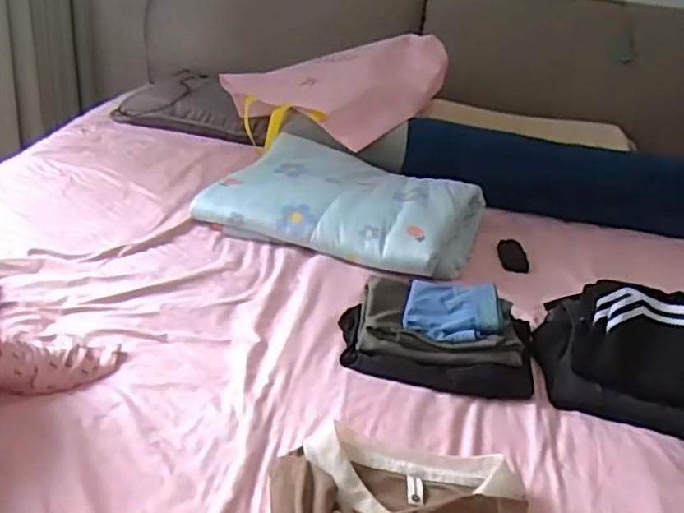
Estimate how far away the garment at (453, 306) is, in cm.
100.4
